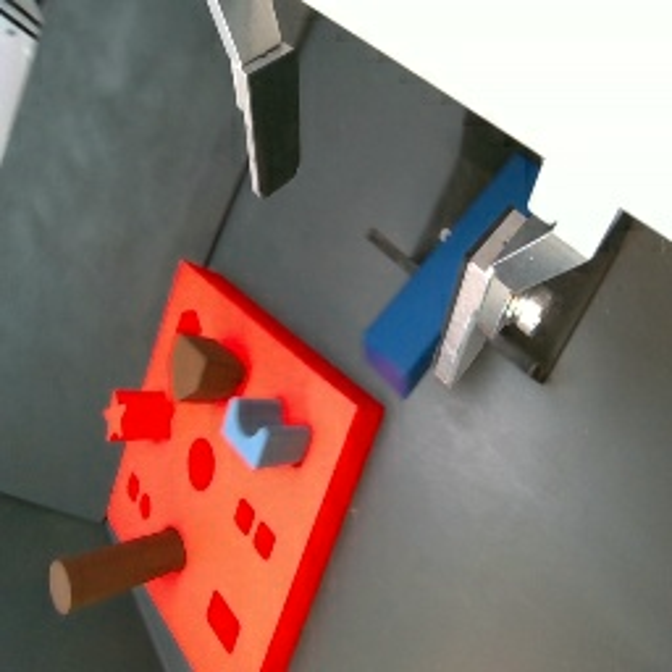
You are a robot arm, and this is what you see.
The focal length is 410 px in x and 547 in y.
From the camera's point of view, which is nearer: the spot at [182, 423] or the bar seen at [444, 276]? bar seen at [444, 276]
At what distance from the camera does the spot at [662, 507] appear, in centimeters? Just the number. 23.7
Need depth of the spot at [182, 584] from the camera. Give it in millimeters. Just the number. 373
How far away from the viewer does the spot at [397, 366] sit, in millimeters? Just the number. 216
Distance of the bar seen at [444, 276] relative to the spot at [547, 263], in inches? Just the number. 5.6
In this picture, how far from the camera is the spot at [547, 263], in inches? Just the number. 3.9
